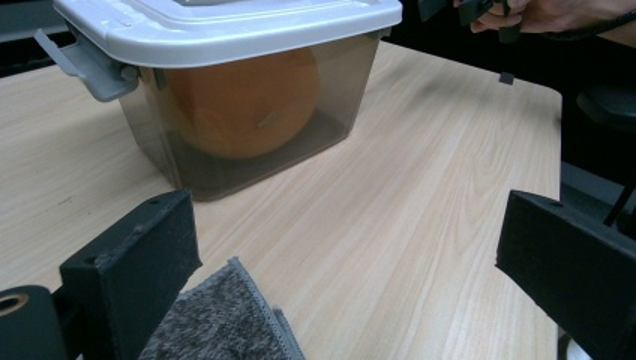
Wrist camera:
the spot at (62, 197) z-depth (cm) ... 25
the spot at (531, 221) camera distance (cm) ... 7
estimated depth of the spot at (527, 26) (cm) ... 41
the spot at (513, 107) range from camera (cm) ... 45
the spot at (330, 93) camera distance (cm) ... 29
the spot at (60, 320) camera depth (cm) ... 5
camera-to-spot at (59, 249) distance (cm) ... 22
